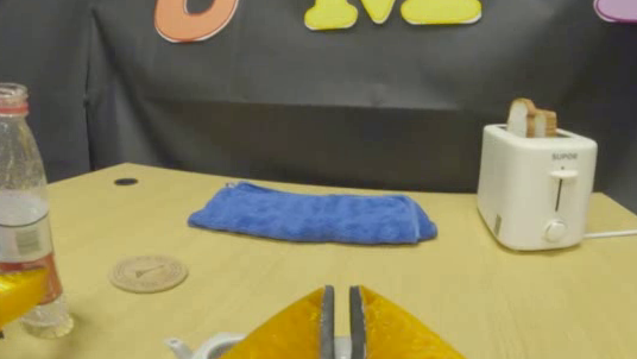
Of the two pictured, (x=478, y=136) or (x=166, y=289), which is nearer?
(x=166, y=289)

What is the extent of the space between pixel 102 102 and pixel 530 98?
112.0 cm

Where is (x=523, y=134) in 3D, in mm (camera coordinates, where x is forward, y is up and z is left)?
(489, 65, -297)

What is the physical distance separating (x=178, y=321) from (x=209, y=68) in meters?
0.687

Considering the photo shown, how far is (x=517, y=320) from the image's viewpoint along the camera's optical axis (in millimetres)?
304

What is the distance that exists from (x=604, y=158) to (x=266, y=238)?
608 millimetres

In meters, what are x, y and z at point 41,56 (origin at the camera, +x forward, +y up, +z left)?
(0.853, 0.367, 0.846)

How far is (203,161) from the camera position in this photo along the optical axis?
0.896 metres

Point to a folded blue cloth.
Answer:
[311,215]

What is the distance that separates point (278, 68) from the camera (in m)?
0.761

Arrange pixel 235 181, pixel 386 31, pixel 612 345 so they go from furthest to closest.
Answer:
pixel 235 181 > pixel 386 31 > pixel 612 345

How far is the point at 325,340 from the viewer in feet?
0.354

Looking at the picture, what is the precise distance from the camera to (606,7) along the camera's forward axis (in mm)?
438

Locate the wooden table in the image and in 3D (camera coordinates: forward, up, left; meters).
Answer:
(595, 327), at (0.258, -0.172, -0.248)

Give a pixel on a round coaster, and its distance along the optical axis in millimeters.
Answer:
(147, 272), 399 millimeters

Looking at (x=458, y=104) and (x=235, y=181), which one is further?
(x=235, y=181)

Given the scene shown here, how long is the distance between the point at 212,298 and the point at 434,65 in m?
0.559

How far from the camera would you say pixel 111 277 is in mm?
373

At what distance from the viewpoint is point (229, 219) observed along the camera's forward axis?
0.548 meters

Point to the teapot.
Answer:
[202,353]

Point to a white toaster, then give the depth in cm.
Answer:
[534,186], 41.1 cm

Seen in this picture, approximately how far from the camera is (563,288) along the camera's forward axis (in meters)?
0.339
